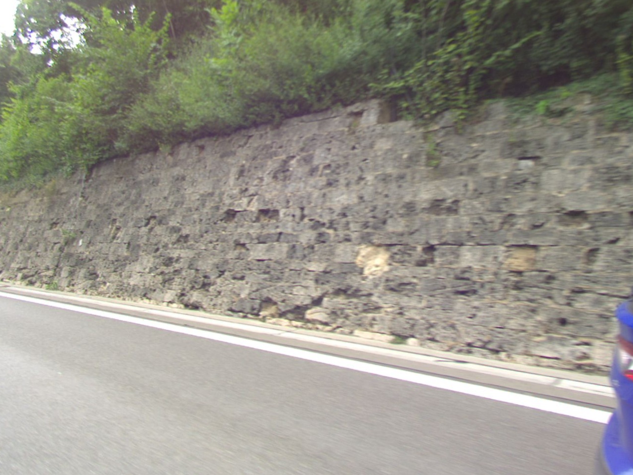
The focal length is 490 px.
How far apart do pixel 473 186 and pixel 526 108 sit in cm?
128

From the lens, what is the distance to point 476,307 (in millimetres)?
6349

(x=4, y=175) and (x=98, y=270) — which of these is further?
(x=4, y=175)

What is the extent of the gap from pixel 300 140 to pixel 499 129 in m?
4.01

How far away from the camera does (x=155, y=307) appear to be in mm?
10786

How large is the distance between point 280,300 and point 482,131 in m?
4.14

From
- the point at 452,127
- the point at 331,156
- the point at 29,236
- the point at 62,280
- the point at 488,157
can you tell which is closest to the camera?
the point at 488,157

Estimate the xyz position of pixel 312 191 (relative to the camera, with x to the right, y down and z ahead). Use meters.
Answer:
(-0.08, -0.82, 8.98)

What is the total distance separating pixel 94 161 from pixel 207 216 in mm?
6908

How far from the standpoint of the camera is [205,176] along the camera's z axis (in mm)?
11450

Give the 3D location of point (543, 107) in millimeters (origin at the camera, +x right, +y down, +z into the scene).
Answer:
(3144, -1746, 6851)

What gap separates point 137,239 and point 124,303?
1739 millimetres

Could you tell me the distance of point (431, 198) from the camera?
24.1ft

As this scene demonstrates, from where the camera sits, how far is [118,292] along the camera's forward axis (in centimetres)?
1205

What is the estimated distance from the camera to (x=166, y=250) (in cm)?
1140

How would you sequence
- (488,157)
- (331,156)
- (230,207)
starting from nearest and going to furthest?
(488,157)
(331,156)
(230,207)

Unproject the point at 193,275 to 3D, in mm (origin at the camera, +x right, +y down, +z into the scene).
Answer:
(-2587, 780, 10334)

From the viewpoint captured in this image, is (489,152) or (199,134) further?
(199,134)

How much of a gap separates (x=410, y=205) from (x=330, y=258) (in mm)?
1594

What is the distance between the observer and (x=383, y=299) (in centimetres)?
724

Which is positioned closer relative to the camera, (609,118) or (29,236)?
(609,118)

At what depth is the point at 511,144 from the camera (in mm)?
6764

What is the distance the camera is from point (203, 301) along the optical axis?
9.84 metres
